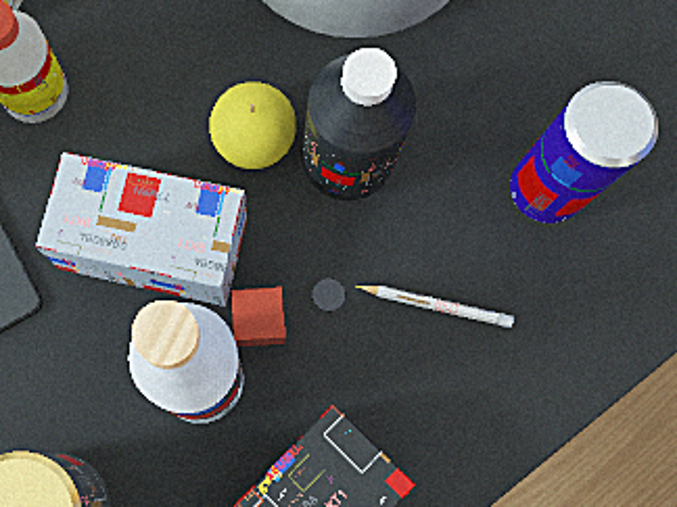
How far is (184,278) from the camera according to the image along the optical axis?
22.99 inches

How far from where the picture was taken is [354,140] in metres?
0.570

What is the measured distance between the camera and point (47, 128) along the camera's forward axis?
674 mm

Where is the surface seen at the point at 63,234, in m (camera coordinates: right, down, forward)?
(-0.177, -0.012, 0.584)

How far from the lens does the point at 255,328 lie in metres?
0.617

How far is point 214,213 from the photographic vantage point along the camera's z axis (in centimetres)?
59.5

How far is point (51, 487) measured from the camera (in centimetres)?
51.2

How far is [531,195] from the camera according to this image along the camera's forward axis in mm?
648

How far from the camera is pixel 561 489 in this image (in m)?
1.379

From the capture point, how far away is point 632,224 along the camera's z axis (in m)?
0.689
